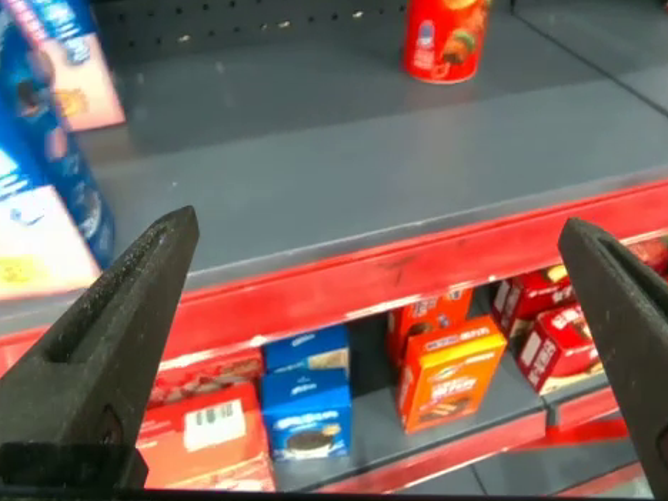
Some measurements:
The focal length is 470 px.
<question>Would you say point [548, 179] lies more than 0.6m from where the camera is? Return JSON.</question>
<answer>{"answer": false}</answer>
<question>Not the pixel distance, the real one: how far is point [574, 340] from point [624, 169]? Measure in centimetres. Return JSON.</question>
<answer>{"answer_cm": 34.3}</answer>
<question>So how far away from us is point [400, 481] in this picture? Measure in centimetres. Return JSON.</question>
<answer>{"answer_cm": 60.8}</answer>
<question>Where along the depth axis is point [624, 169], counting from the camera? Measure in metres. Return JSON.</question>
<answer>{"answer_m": 0.324}</answer>
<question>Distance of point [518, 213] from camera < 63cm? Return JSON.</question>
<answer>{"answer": true}</answer>
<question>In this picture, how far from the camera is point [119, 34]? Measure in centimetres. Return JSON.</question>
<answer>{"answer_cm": 43.0}</answer>
